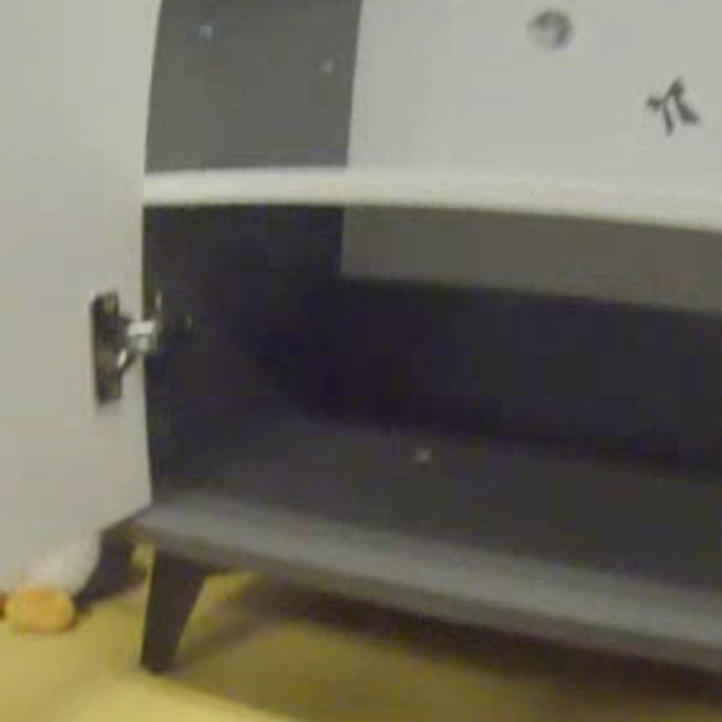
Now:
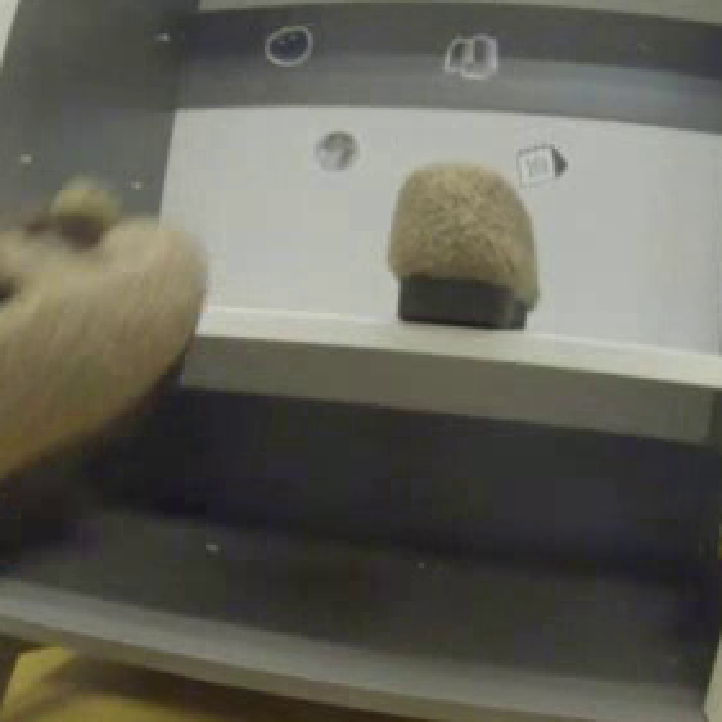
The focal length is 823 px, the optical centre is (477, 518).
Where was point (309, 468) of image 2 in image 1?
[531, 375]
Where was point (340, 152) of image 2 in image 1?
[555, 31]
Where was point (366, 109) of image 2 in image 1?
out of view
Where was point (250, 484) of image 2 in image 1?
[463, 391]
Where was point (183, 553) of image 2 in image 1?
[394, 466]
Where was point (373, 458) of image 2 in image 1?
[604, 364]
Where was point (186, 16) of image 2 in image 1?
out of view
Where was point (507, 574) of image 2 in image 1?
out of view
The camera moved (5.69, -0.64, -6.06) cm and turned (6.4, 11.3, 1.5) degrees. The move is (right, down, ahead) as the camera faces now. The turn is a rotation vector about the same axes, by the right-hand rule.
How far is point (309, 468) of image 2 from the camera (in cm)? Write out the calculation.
Same point in image 1: (531, 375)
Lens distortion: too large to triangulate
Depth by eye ~ 68.0 cm
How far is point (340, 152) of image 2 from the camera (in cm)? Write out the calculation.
Same point in image 1: (555, 31)
Lens distortion: too large to triangulate
Depth by eye ~ 60.8 cm
